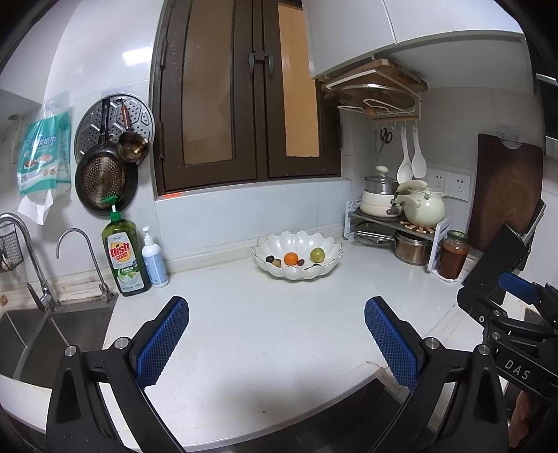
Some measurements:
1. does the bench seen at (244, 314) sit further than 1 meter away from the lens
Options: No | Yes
No
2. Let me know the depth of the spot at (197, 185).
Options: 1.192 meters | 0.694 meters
0.694 meters
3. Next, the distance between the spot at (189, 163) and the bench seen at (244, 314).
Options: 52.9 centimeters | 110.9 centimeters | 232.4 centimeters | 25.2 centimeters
52.9 centimeters
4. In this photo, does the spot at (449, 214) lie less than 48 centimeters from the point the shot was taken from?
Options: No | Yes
No
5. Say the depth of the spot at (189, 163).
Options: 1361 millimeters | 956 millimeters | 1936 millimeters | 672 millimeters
672 millimeters
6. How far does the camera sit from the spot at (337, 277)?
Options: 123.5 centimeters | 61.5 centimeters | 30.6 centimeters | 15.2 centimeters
61.5 centimeters
